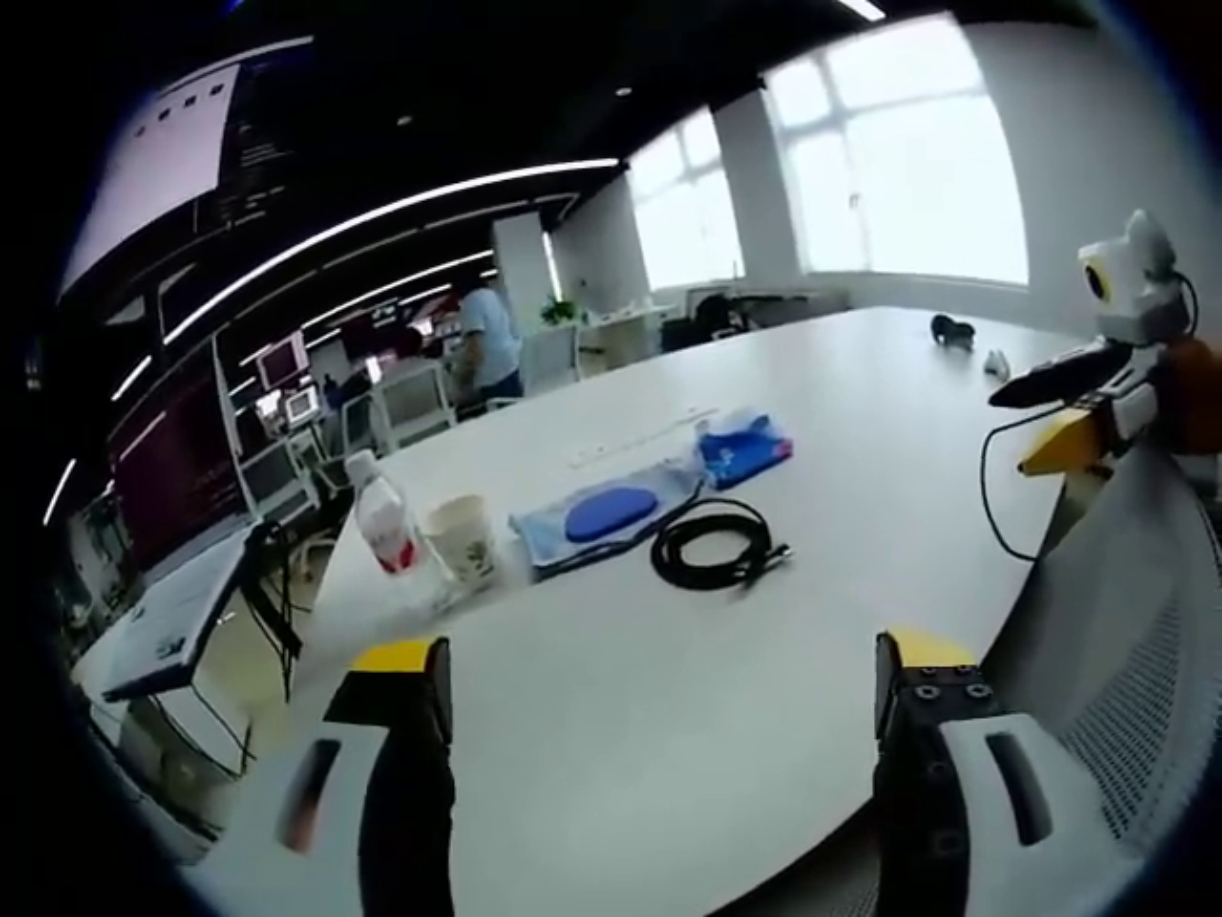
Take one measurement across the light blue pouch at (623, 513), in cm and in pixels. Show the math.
Actual span ≈ 20.4 cm
Edges: (526, 547), (701, 486)
Span in the image = √((701 − 526)² + (547 − 486)²) = 185 px
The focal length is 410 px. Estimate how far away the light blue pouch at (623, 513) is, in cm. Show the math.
Depth = focal length × actual span ÷ span in the image = 410 × 20.4 ÷ 185 = 45.2 cm
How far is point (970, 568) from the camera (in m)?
0.263
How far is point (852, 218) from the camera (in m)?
2.134
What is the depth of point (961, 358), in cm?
77.7
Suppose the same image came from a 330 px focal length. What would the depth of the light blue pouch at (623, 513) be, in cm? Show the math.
Depth = focal length × actual span ÷ span in the image = 330 × 20.4 ÷ 185 = 36.4 cm
